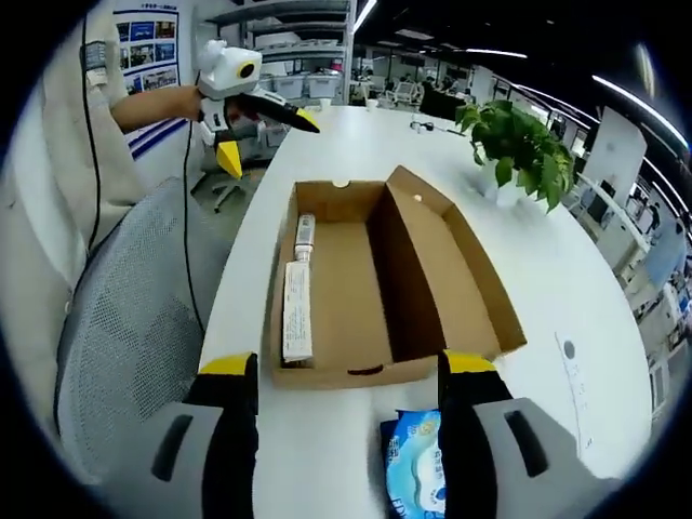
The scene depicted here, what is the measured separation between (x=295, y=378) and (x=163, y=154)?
199.7 centimetres

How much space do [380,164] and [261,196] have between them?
1.146 feet

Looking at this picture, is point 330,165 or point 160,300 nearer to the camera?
point 160,300

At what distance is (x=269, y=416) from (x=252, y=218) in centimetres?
35.2

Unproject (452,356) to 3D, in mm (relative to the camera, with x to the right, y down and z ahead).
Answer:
(49, 47, 90)

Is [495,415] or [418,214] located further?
[418,214]

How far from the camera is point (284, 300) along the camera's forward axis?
230 millimetres

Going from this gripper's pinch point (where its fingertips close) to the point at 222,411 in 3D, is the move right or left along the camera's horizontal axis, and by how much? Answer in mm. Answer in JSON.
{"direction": "left", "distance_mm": 54}

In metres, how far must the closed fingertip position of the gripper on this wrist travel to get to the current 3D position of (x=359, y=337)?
0.148

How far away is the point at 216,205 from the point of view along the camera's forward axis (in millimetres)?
1614

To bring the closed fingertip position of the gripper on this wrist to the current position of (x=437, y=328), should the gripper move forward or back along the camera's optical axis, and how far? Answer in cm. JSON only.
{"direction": "forward", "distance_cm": 6.8}

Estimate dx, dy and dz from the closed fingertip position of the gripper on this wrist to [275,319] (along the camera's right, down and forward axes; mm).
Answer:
(-79, 5, 75)

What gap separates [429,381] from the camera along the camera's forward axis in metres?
0.232

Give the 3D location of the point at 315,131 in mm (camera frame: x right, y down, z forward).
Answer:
(-48, -186, 305)

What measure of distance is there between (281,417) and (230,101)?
403 mm

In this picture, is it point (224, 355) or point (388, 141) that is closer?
point (224, 355)

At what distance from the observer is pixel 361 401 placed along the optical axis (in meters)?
0.216

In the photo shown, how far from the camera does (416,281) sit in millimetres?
247

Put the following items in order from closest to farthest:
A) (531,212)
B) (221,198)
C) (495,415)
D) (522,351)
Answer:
(495,415)
(522,351)
(531,212)
(221,198)

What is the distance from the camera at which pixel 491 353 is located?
0.219 metres

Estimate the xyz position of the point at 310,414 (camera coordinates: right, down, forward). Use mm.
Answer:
(-39, 173, 202)

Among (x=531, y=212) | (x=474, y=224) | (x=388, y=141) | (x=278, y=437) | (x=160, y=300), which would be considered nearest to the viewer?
(x=278, y=437)

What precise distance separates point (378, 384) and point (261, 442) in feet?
0.491

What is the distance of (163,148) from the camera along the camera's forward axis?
4.033ft

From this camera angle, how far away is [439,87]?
453.7 centimetres

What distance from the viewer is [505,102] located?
37.8cm

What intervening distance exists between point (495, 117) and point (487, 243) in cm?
29.9
